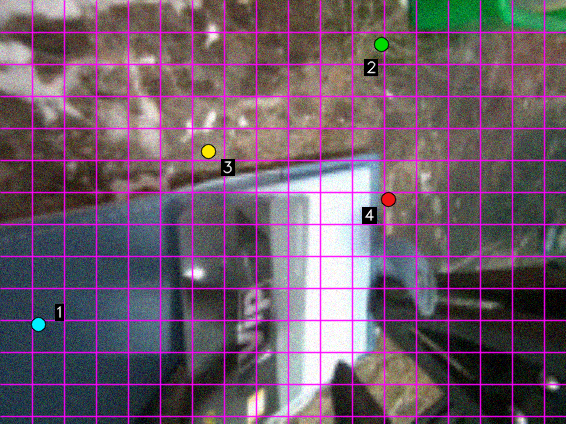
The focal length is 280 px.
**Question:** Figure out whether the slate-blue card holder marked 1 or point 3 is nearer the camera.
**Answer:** the slate-blue card holder marked 1

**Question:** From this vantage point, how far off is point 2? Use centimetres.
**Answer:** ~13.7 cm

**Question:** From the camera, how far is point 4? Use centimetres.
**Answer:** ~16.0 cm

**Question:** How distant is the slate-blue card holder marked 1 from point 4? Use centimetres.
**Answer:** ~15.5 cm

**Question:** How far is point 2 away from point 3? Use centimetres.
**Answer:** ~9.8 cm

